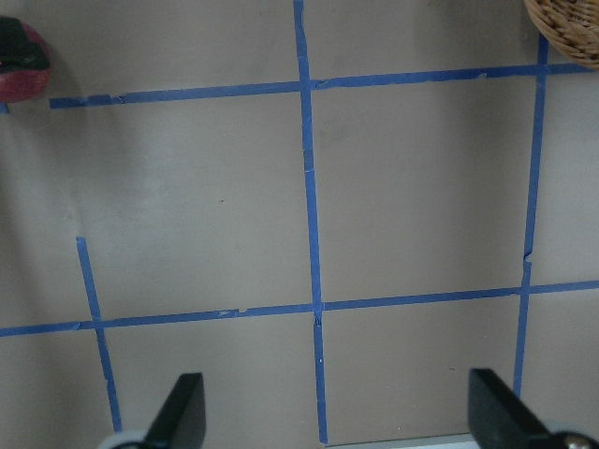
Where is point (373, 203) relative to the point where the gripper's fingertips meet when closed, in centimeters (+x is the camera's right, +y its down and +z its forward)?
(6.5, -8.0, 30.4)

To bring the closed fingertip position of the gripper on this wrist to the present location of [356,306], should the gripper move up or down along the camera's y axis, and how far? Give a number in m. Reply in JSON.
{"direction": "down", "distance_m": 0.036}

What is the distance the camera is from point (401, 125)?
0.443 meters

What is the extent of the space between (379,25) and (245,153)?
17.9cm

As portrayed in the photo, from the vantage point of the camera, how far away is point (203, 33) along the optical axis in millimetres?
412

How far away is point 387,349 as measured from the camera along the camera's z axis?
512 mm

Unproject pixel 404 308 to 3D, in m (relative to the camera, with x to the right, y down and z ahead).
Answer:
(0.118, 0.096, 0.499)

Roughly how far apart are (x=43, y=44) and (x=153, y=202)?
177mm

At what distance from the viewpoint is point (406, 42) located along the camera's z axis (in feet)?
1.383

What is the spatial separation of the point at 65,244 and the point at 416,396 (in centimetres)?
44.0

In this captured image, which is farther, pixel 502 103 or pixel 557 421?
pixel 557 421

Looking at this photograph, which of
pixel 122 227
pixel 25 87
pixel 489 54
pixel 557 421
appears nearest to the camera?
pixel 25 87

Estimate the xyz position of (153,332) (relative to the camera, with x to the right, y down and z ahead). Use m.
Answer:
(-0.168, 0.123, 0.495)

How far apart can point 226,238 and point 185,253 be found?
4.7cm

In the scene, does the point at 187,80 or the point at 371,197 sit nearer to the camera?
the point at 187,80

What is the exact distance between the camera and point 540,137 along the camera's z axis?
451 millimetres

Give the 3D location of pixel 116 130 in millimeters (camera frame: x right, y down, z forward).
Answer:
(-184, -94, 433)

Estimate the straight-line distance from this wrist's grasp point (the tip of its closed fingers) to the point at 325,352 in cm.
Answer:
36.2

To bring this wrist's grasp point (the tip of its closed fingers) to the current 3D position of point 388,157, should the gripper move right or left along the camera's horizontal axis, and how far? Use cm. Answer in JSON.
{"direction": "right", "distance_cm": 7.9}

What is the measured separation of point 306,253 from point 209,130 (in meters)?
0.164

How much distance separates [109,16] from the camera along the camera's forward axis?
0.405 meters

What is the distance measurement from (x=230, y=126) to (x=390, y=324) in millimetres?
283

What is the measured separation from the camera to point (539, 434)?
0.359ft

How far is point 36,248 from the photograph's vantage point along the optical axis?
46.3 cm

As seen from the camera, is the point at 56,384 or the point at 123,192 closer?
the point at 123,192

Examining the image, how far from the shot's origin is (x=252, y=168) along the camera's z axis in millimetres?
449

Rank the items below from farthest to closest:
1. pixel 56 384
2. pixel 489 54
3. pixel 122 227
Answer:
pixel 56 384 > pixel 122 227 > pixel 489 54
